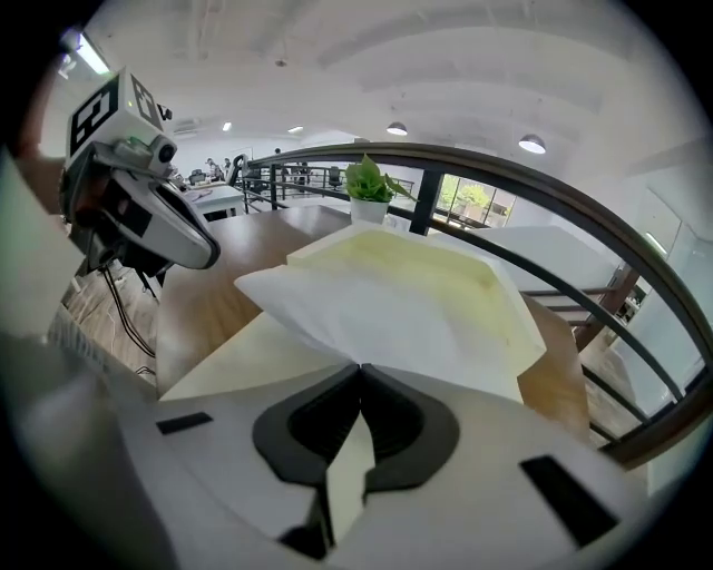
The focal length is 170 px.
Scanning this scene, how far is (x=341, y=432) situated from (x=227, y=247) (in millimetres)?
418

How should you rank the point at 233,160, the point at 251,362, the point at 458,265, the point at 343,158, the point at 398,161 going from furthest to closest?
the point at 233,160, the point at 343,158, the point at 398,161, the point at 458,265, the point at 251,362

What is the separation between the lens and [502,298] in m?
0.21

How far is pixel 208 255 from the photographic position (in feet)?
0.33

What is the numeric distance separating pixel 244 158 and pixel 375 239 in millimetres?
2372

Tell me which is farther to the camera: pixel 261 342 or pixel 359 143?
pixel 359 143

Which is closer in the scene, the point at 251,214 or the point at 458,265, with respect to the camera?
the point at 458,265

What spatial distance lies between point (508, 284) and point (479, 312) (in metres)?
0.07

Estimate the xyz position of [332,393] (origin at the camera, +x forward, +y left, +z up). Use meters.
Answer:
(0.074, 0.013, -0.055)

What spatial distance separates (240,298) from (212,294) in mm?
52

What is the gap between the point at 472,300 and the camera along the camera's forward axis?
0.24 metres

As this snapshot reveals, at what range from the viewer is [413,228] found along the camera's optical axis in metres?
0.56

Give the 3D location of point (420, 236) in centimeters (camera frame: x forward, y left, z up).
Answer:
(32.5, -12.6, 9.5)

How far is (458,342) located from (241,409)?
236 mm

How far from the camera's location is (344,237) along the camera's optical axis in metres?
0.27

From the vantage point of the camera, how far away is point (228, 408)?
0.11 metres

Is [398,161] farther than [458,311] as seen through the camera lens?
Yes

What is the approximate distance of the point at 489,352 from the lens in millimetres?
163

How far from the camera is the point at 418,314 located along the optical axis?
20.9cm

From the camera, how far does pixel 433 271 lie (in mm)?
304

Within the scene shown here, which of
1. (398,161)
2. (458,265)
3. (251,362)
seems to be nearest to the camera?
(251,362)

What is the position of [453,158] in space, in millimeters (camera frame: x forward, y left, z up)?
(374, -269, 352)

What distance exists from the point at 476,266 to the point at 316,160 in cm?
91.8
